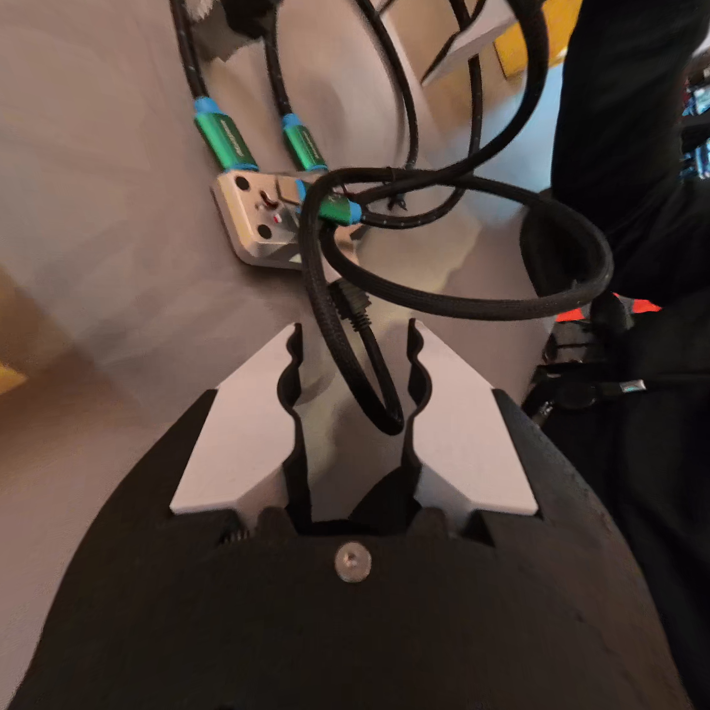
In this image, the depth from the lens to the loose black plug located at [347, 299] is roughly 16.5cm.
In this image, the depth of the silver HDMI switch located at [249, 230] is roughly 13.1cm.
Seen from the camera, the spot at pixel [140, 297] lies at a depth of 12.7cm.
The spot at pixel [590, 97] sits 27.1cm from the camera.
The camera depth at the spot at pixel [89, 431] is 11.4cm.
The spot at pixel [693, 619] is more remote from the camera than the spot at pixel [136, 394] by 5.6cm.
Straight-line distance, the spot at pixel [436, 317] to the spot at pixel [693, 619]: 24.5cm.
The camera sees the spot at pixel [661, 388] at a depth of 24.4cm.
